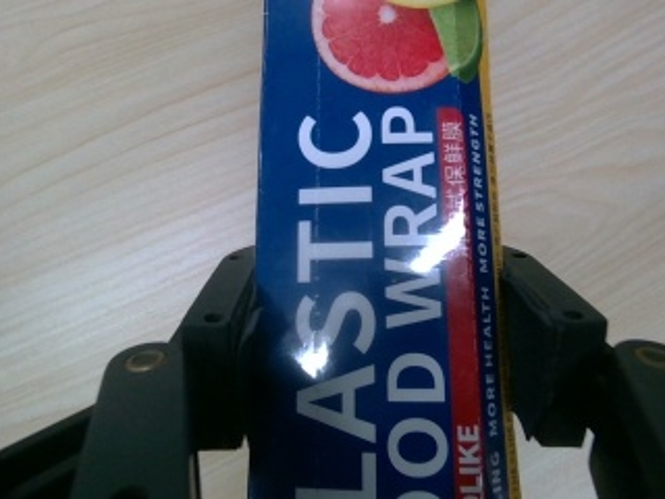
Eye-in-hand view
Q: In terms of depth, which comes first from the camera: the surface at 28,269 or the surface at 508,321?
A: the surface at 508,321
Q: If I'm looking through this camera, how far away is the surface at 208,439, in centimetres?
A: 7.7 cm
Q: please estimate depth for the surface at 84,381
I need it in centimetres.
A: 19.7 cm
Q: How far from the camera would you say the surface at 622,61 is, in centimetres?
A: 23.3 cm
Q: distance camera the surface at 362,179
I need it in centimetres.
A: 8.8 cm
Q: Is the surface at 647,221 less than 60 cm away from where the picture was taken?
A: yes
